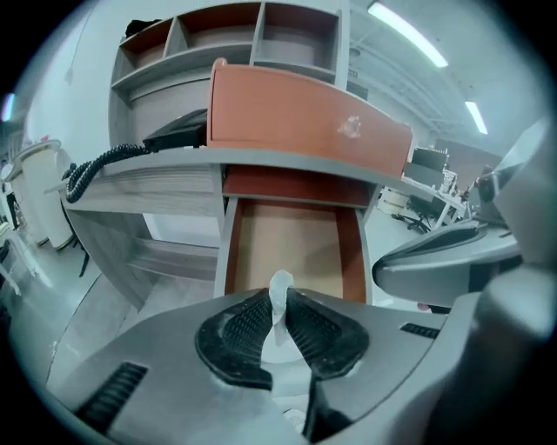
the open wooden drawer @ (291, 247) depth: 21.3cm
the knob @ (350, 128) depth: 10.5cm
the surface at (301, 136) depth: 10.6cm
the surface at (340, 182) depth: 18.1cm
